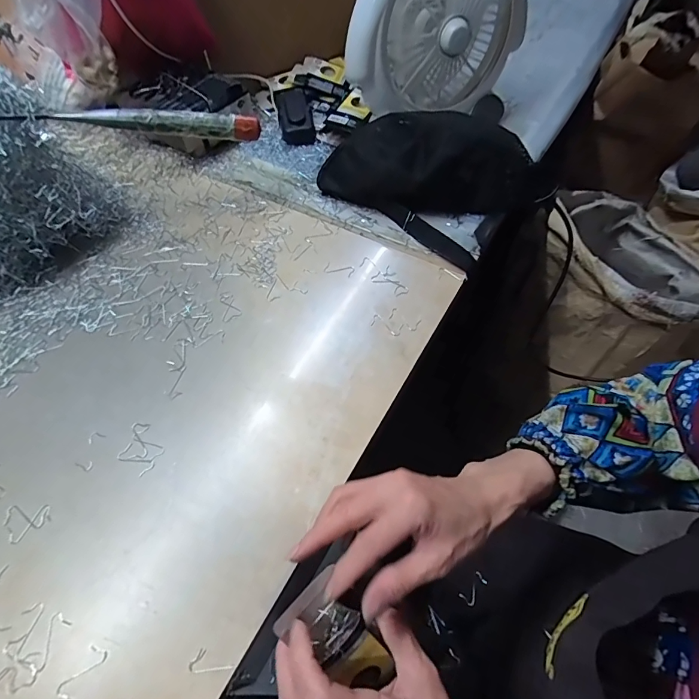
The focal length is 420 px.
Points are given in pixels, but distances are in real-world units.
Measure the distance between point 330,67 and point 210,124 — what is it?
329mm

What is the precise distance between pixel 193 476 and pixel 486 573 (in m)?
0.357

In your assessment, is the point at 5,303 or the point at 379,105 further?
the point at 379,105

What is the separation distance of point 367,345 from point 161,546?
0.259 metres

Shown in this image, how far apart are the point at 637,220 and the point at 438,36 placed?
51.6 centimetres

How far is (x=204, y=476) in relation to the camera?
0.370 meters

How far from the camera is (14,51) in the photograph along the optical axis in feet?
2.081

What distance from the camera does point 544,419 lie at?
35.5cm

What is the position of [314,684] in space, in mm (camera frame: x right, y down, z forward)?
(-20, 192, 237)

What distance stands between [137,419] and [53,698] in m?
0.208

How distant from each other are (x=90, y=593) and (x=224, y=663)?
12.1 centimetres

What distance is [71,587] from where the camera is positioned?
1.074ft

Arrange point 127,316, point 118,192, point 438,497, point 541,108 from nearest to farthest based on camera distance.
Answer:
point 438,497, point 127,316, point 118,192, point 541,108

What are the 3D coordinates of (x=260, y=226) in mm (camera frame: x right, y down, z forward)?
(-115, -160, 539)

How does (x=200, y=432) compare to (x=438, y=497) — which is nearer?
(x=438, y=497)

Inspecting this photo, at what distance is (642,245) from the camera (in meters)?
0.784

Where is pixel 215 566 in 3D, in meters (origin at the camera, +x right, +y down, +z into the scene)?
(-0.107, 0.173, 0.331)

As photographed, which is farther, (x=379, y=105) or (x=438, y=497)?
(x=379, y=105)

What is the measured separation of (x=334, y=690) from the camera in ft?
0.781

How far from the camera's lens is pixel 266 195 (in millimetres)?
571

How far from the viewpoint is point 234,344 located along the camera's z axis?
1.464 ft

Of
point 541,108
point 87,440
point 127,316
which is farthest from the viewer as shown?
point 541,108

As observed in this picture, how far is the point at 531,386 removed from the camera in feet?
2.682
